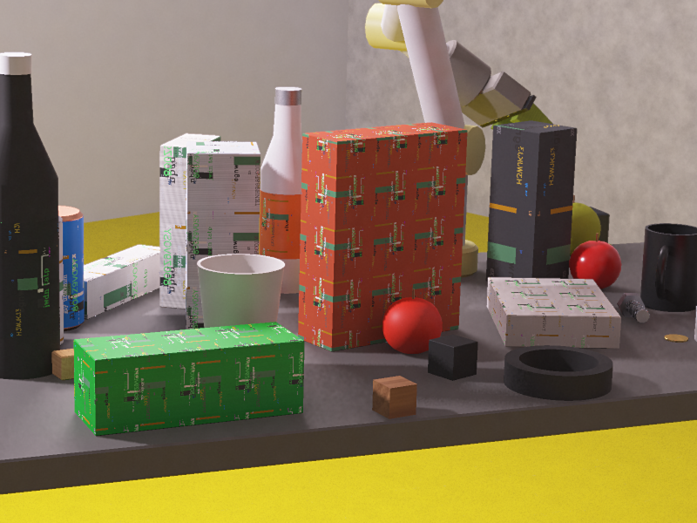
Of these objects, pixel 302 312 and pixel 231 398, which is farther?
pixel 302 312

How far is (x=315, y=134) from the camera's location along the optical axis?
1715 mm

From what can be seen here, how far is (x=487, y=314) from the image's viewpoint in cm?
188.9

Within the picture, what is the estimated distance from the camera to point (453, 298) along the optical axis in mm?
1810

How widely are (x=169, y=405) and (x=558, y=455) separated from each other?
195.3 centimetres

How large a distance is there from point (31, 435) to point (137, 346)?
0.385 ft

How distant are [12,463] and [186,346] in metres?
0.186

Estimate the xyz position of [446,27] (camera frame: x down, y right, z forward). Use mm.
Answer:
(-766, 321, 5595)

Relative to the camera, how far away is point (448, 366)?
164.2cm

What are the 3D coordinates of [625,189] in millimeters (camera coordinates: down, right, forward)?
(-217, 834, 5154)

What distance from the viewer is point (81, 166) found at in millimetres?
5266

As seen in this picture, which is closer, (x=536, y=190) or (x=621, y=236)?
(x=536, y=190)

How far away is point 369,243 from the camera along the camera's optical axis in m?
1.727

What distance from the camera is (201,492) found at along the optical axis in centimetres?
307.9

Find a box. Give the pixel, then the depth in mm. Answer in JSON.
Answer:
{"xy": [187, 377], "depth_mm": 1478}

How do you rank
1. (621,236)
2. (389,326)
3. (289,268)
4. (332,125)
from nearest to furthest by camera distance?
(389,326) < (289,268) < (621,236) < (332,125)

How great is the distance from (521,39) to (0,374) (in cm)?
394.5

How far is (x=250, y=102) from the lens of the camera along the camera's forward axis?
569.0 cm
